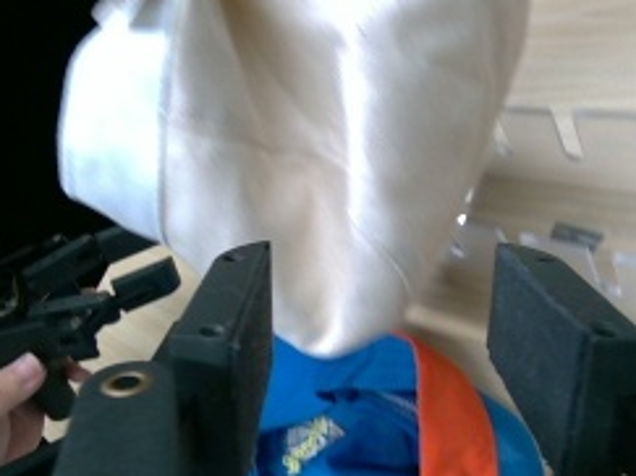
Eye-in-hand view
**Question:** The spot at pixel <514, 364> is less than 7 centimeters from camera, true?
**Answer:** Nope

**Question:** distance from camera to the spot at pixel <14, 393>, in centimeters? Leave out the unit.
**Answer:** 32.4

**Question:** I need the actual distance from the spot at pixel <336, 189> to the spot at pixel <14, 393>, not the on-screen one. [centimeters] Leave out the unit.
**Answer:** 24.6

